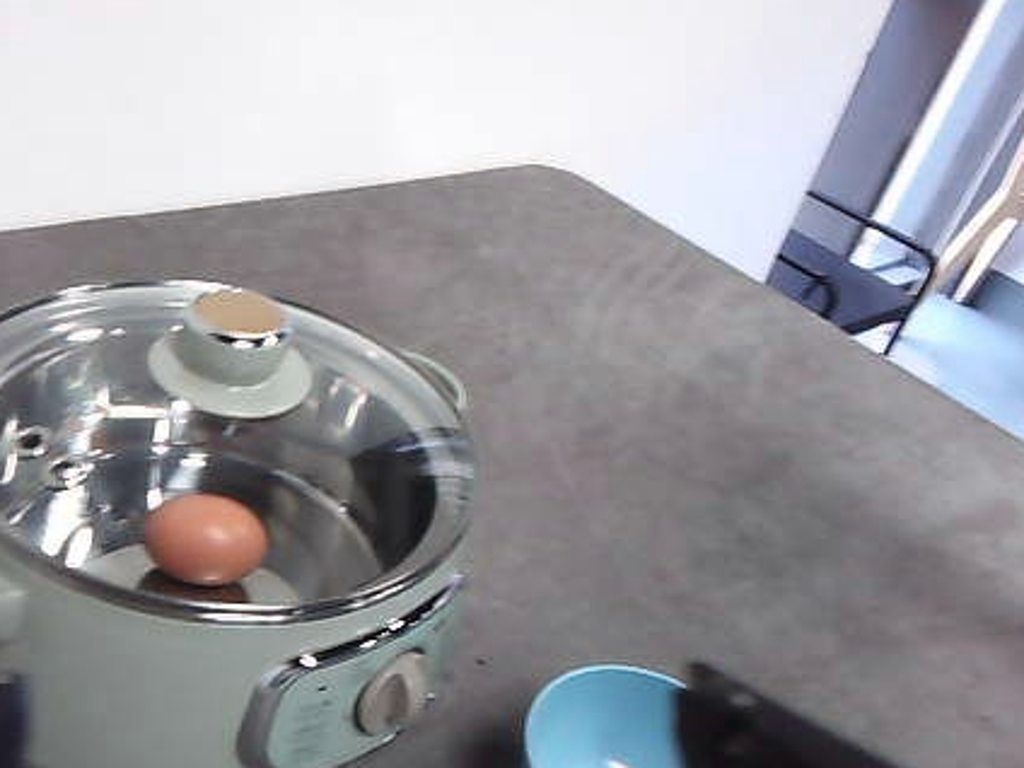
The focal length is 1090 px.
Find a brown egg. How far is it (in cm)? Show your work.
Position in the image: (206, 539)
Edge pixels: (146, 539), (266, 539)
Apparent size = 266 - 146 = 120 px
Real size ~ 5.7 cm
Depth = focal length * real size / apparent size = 1090 * 5.7 / 120 = 51.8 cm
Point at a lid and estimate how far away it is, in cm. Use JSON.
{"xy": [92, 406], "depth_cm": 52.9}
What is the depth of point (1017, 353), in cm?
303.5
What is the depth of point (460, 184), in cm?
113.2
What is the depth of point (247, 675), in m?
0.414
